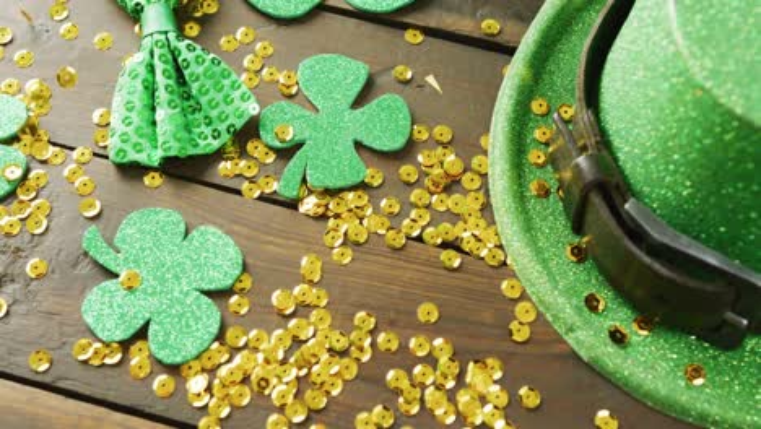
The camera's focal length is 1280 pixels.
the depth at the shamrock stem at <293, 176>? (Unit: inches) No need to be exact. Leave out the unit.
22

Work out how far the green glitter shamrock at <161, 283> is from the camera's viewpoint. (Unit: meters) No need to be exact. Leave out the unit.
0.55

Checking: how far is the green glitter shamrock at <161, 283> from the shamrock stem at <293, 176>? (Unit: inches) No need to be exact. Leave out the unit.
3

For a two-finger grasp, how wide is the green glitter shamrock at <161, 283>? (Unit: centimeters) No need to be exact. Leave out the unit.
7

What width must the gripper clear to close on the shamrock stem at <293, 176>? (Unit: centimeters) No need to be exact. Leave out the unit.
1

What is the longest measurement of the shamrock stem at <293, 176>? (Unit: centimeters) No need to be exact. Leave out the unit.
2

